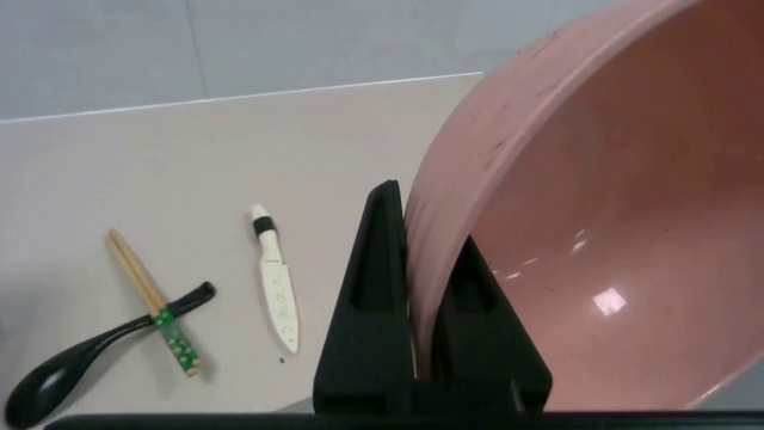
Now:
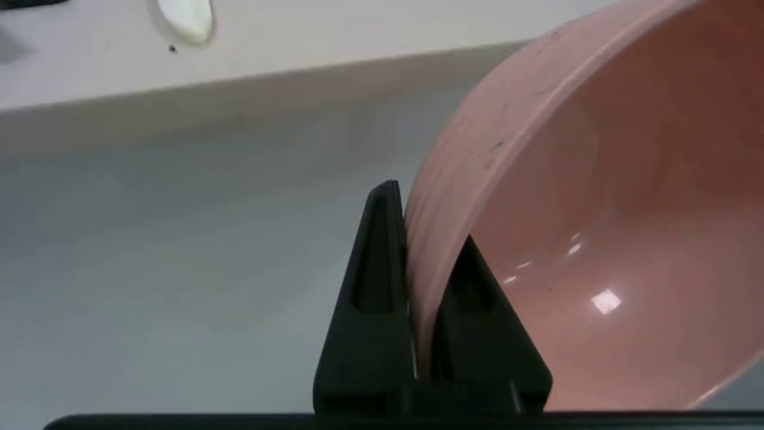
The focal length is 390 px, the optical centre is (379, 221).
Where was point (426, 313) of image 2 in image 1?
on the gripper
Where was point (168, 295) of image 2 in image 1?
out of view
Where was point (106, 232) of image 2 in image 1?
out of view
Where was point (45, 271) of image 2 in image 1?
out of view
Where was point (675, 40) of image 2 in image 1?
on the gripper
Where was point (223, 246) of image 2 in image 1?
out of view
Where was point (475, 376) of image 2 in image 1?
on the gripper
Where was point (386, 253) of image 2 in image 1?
on the gripper
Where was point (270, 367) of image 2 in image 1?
out of view
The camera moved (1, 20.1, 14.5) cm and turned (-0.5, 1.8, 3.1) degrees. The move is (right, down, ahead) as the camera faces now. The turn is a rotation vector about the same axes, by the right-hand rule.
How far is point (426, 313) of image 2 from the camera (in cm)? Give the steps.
In image 1: it moves with the camera, so can't triangulate
Depth by eye ~ 8.1 cm
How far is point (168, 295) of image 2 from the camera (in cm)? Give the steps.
In image 1: out of view, so can't triangulate
Depth by eye ~ 23.8 cm
